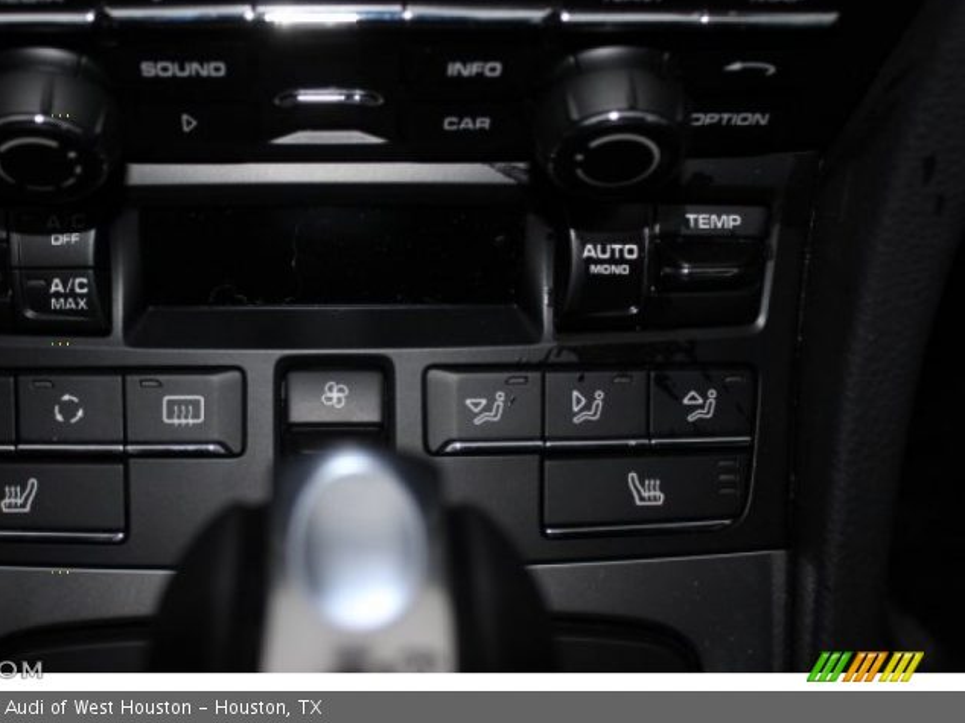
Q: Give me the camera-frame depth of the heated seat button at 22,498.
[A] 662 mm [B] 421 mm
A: [B] 421 mm
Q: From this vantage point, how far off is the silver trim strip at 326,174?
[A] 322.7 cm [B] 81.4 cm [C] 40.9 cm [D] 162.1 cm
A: [C] 40.9 cm
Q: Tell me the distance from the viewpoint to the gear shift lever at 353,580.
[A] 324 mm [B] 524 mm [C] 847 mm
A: [A] 324 mm
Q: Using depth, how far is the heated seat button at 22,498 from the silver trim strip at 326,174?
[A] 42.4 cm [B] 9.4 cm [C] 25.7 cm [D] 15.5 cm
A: [B] 9.4 cm
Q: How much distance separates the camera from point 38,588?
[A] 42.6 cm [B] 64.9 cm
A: [A] 42.6 cm
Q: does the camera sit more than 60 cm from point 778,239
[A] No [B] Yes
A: [A] No
